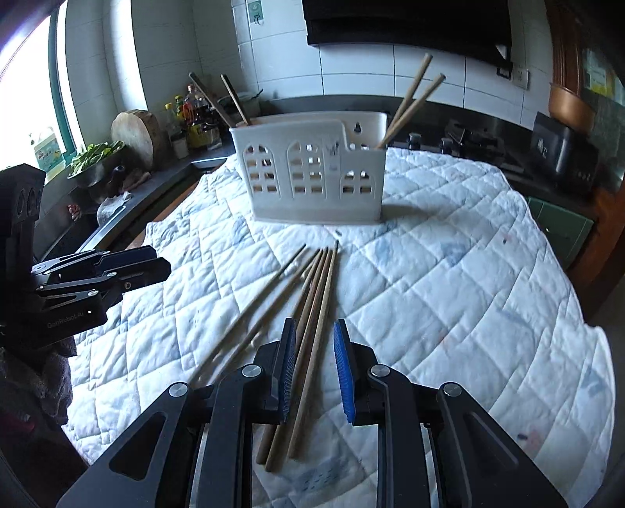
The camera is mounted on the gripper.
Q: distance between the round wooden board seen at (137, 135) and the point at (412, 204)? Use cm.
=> Around 93.7 centimetres, point to point.
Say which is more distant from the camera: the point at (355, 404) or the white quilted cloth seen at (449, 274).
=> The white quilted cloth seen at (449, 274) is further.
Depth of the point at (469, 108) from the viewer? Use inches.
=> 28.7 inches.
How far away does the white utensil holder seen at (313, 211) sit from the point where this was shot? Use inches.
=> Looks like 12.5 inches.
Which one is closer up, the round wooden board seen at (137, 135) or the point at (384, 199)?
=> The nearer one is the point at (384, 199).
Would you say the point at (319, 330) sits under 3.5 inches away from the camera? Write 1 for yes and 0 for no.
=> 0
